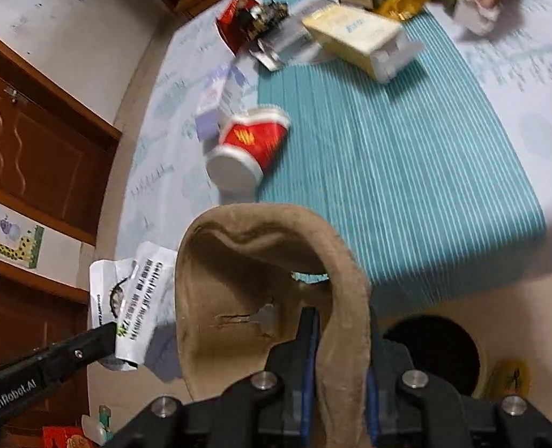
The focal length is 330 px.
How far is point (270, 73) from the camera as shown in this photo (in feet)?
1.236

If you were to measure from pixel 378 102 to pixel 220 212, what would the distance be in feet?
0.728

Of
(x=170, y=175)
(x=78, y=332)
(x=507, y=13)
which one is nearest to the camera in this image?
(x=507, y=13)

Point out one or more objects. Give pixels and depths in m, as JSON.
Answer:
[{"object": "red cup", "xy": [250, 149], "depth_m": 0.285}, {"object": "crumpled brown paper cup", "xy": [250, 290], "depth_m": 0.140}, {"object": "dark bin", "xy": [435, 355], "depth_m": 0.633}]

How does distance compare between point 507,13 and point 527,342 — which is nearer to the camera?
point 507,13

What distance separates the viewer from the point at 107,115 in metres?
2.228

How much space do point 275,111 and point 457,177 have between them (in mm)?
180

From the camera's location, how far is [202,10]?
1471 mm

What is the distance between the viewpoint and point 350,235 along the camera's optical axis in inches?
9.53

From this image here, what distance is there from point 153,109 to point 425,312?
617mm

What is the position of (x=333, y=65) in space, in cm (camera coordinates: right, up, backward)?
(5.7, 17.4, -32.6)

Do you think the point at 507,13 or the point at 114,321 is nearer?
the point at 114,321

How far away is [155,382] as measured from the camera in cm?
117.6

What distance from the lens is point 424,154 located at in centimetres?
23.3

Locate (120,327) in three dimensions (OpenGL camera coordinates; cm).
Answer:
(-9.5, -5.9, -17.3)

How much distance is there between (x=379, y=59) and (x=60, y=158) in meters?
2.289

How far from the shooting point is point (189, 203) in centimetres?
35.7

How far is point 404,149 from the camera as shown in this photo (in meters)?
0.244
